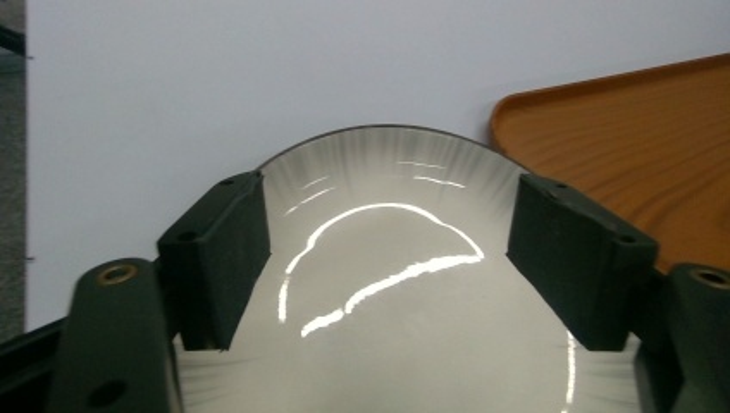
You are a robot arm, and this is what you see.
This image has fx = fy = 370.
If I'm looking through this camera, how far away is the plate seen at (405,284)?
(1) 28.4 cm (2) 10.2 cm (3) 17.0 cm
Answer:
3
If I'm looking through this camera, how far away is the spot at (467,80)?
(1) 40.2 cm (2) 24.8 cm
Answer:
2
If I'm looking through this camera, how far away is the spot at (221,136)?
(1) 19.9 cm (2) 13.6 cm (3) 6.3 cm (4) 9.3 cm
Answer:
1
If I'm looking through this camera, how far away is the spot at (386,250)?
(1) 28.4 cm (2) 17.6 cm
Answer:
2
If I'm looking through this camera, how far away is the spot at (420,346)?
(1) 55.5 cm (2) 15.8 cm (3) 8.5 cm (4) 29.7 cm
Answer:
2
